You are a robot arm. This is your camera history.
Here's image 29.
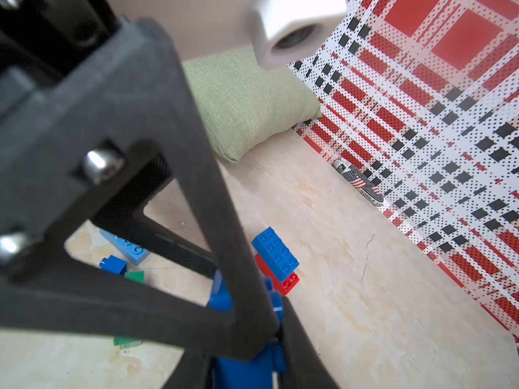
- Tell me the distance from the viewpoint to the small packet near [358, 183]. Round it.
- I'd say 60 cm.
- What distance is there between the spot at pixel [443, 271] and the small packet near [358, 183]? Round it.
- Around 28 cm.
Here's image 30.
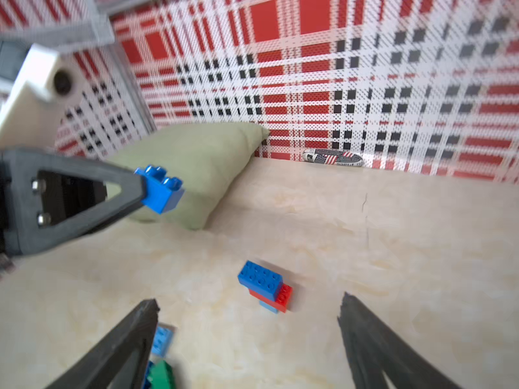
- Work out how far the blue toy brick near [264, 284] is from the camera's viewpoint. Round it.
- It's about 33 cm away.
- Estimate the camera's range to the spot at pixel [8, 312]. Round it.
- It's 44 cm away.
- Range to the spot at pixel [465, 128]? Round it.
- Maybe 50 cm.
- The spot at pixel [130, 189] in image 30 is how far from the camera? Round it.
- Roughly 15 cm from the viewpoint.
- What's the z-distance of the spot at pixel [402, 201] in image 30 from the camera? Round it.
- Close to 49 cm.
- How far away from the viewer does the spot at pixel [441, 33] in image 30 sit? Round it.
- 42 cm or so.
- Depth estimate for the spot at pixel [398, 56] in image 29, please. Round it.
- Maybe 50 cm.
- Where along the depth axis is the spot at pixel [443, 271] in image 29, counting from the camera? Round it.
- 56 cm.
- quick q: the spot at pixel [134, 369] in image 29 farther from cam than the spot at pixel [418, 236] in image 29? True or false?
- false
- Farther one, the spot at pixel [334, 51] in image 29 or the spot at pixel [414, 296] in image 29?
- The spot at pixel [334, 51] in image 29 is deeper.
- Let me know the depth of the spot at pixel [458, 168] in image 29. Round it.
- 51 cm or so.
